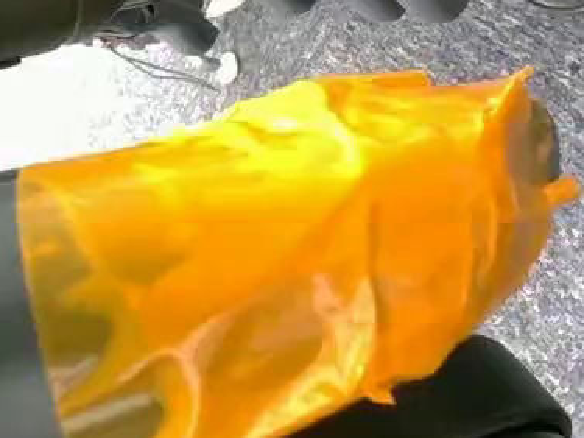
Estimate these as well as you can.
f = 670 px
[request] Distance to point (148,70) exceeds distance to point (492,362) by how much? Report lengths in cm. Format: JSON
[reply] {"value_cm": 105.1}
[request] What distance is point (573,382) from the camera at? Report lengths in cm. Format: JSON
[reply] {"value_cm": 59.2}
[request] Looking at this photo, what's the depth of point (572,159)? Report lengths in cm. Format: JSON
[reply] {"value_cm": 58.6}
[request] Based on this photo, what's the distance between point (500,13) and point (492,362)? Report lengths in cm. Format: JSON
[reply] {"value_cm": 60.5}
